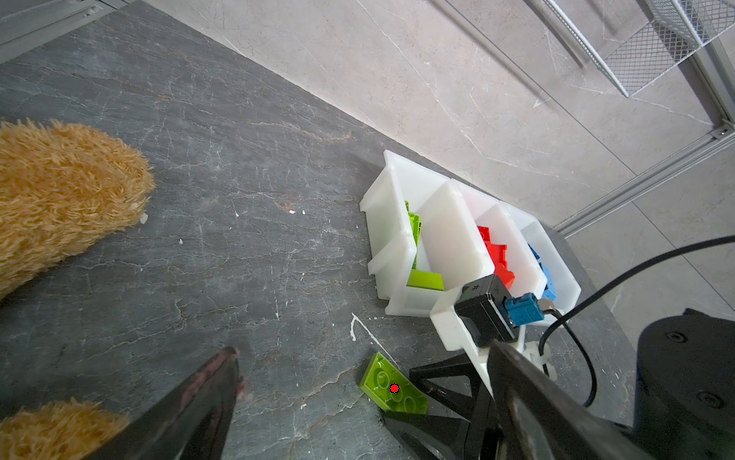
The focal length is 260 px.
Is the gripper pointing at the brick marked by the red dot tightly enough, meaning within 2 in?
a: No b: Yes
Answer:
a: No
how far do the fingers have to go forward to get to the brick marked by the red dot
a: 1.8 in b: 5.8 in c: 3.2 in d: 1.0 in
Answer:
c: 3.2 in
